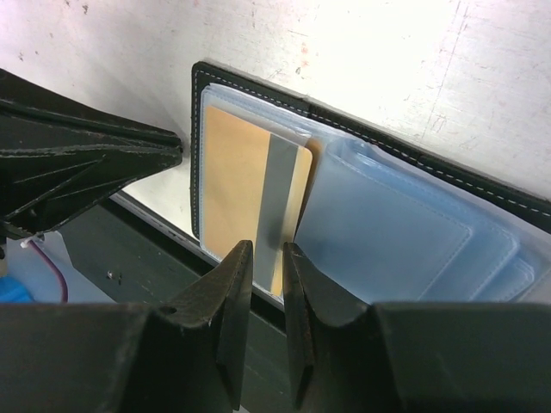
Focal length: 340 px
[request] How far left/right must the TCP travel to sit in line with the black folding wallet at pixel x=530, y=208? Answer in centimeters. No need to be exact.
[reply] 8 centimeters to the right
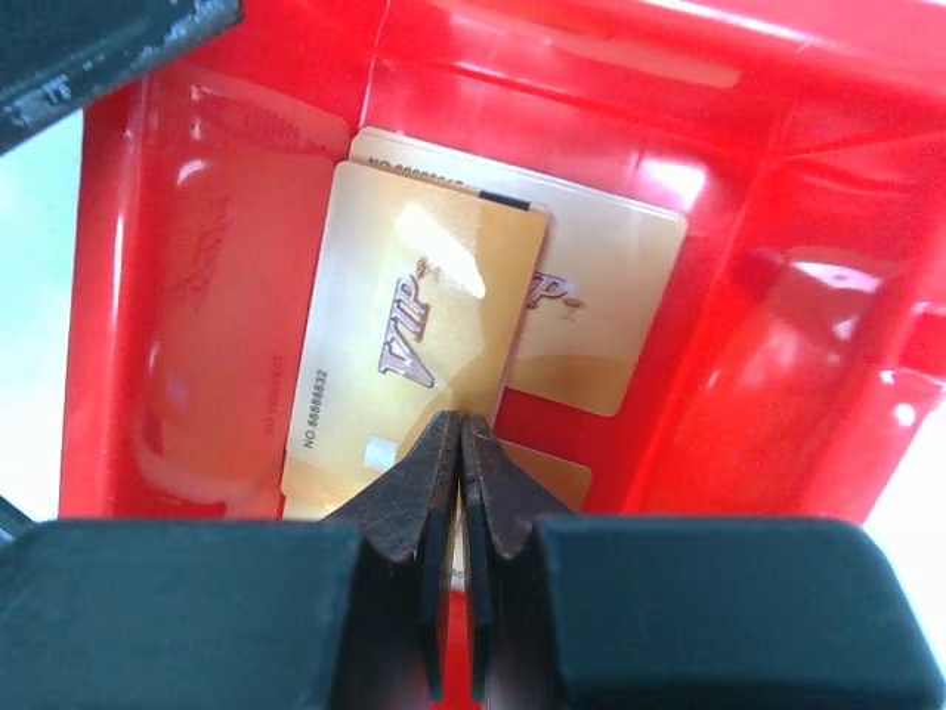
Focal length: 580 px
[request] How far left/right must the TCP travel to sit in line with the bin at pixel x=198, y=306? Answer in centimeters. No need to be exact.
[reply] 5 centimeters to the left
